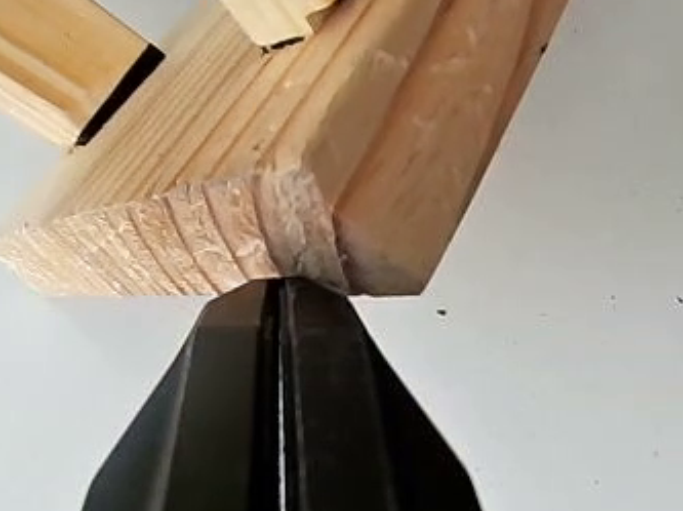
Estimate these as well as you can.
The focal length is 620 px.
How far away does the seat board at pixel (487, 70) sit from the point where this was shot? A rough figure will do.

4 inches

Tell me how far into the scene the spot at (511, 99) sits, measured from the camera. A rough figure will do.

4 inches

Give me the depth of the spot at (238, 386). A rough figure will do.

3 inches

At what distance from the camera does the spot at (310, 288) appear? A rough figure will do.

3 inches

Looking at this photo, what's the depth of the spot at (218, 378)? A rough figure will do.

3 inches

